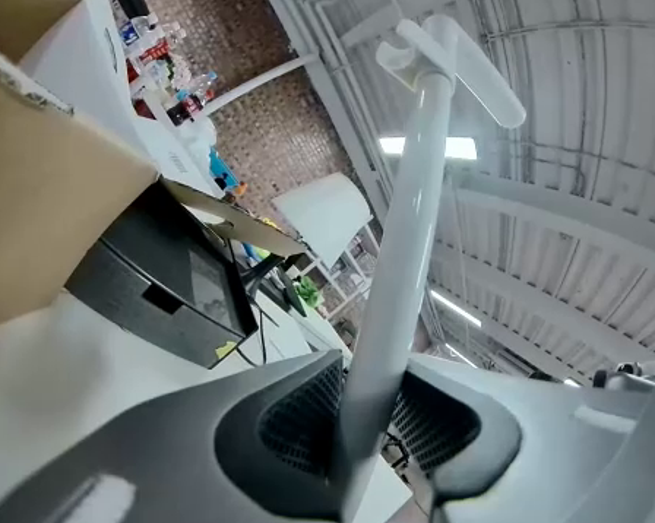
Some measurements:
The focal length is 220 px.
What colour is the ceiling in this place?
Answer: The ceiling is white.
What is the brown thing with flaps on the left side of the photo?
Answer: A cardboard box
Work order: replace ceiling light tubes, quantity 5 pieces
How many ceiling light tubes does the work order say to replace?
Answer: The work order says to replace 5 ceiling light tubes.
How distant is the spot at x=402, y=244 from the spot at x=183, y=327? Measure in cm. No need to be exact. Tell me briefly.
Answer: That's roughly 22 centimeters.
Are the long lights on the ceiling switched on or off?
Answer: Switched on
